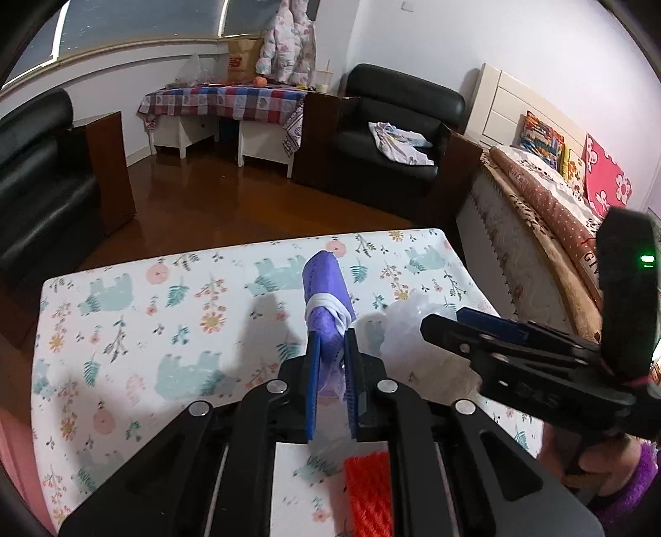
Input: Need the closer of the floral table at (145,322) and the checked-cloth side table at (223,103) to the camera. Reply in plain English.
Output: That's the floral table.
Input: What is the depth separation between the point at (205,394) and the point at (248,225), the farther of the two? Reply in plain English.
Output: That's about 918mm.
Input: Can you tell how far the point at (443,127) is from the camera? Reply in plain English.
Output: The depth is 1183mm.
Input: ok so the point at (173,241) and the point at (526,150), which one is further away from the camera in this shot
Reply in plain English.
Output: I think the point at (526,150).
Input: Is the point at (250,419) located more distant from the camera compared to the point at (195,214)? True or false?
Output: False
